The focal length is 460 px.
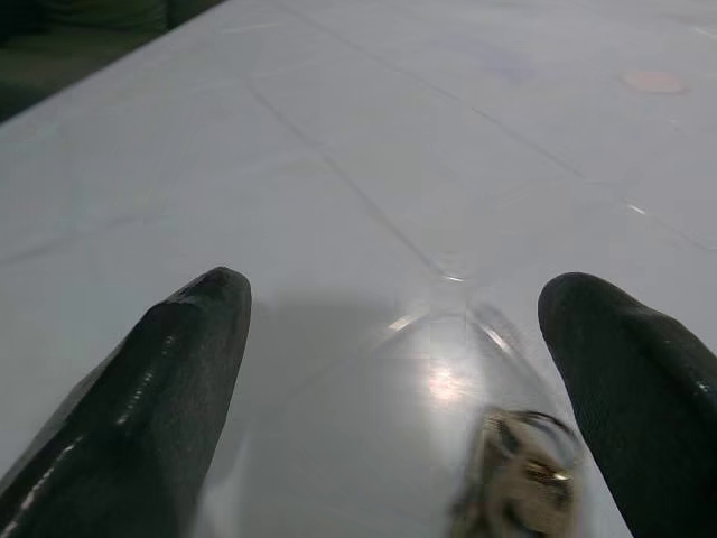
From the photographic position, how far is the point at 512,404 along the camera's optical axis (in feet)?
0.436

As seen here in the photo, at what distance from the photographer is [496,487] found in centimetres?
11.3

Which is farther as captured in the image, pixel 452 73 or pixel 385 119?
pixel 452 73

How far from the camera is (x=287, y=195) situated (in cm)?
20.7

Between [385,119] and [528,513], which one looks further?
[385,119]

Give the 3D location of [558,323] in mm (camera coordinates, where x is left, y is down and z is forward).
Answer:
(-43, 12, 97)

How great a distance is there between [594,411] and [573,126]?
243 millimetres

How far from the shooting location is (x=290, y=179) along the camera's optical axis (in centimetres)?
21.7

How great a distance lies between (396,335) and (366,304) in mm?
16

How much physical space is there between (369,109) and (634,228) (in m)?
0.163

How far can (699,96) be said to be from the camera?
32.6 centimetres

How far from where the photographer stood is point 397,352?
14.5 centimetres

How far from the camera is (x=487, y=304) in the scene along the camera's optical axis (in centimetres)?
16.2

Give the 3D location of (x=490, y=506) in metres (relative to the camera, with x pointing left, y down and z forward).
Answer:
(-0.031, 0.058, 0.110)

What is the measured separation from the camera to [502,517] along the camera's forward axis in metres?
0.107

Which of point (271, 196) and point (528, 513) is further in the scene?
point (271, 196)

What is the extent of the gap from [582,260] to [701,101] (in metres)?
0.233

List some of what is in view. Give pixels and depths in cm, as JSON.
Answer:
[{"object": "keys", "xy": [518, 481], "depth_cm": 11.3}]
